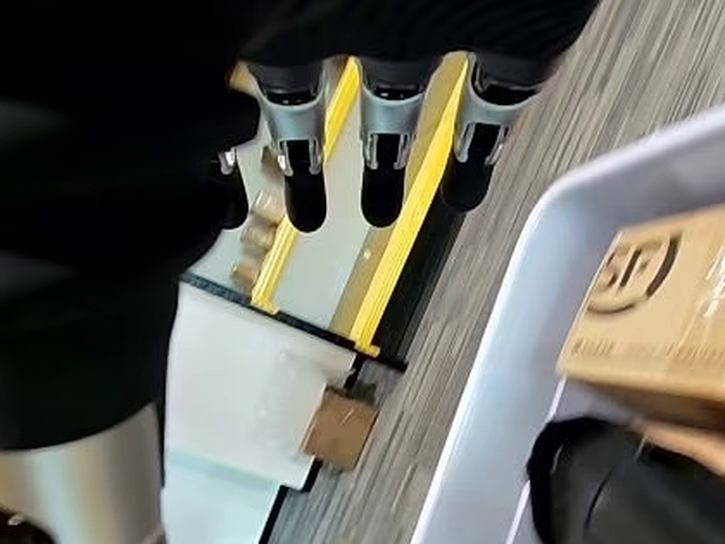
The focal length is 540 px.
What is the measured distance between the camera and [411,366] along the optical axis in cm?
145.6

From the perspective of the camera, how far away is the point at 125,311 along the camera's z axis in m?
0.062

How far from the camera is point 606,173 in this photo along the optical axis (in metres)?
0.394

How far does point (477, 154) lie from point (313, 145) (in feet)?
0.151

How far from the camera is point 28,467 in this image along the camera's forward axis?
0.066 m

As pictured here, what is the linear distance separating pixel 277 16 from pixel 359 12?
0.021 metres

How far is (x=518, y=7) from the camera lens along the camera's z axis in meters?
0.084

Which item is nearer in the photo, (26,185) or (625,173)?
(26,185)

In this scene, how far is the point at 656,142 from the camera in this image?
355 mm

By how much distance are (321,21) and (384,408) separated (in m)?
1.469

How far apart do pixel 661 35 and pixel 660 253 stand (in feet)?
3.420

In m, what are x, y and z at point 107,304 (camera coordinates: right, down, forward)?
(-0.028, 0.004, 0.060)

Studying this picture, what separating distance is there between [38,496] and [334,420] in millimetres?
1461

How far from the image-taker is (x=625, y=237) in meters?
0.390

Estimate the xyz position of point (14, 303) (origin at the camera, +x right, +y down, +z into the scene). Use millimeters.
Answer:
(-34, 3, 54)

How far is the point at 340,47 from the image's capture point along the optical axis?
90 mm

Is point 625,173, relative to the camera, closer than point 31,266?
No

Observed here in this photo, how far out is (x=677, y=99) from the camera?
1035 mm

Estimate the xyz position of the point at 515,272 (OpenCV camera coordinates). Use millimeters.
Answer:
(118, 0, 420)
